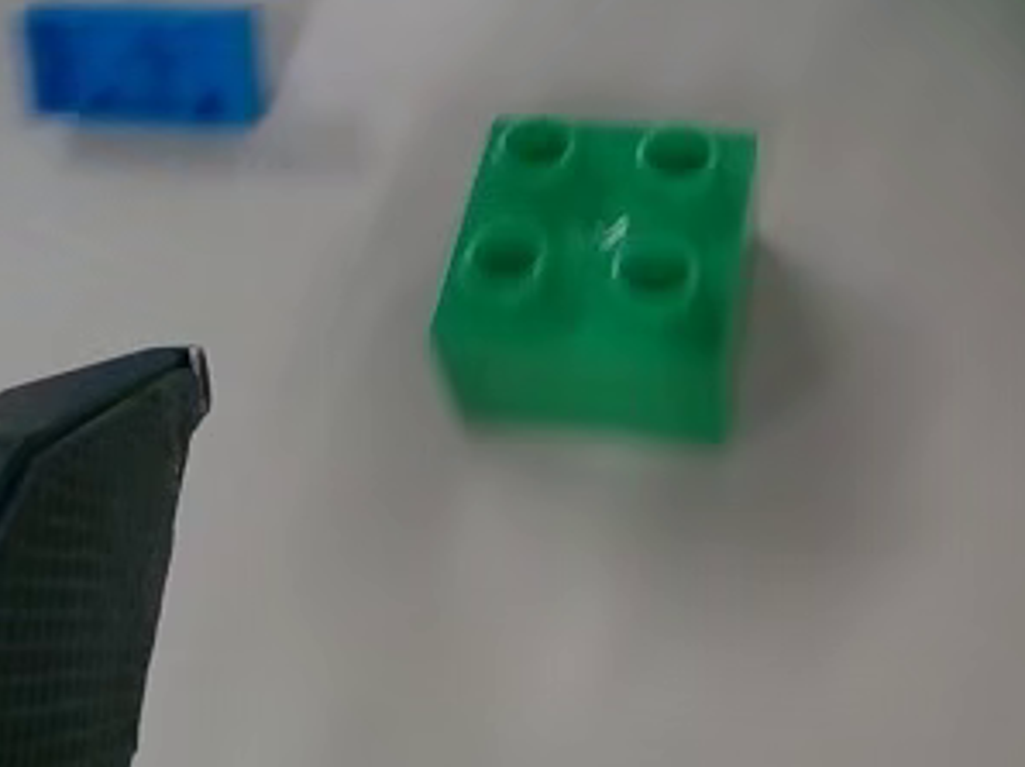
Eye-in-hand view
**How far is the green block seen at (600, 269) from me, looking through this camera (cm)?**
Approximately 14.0 cm

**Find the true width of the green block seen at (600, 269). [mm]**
Approximately 30 mm

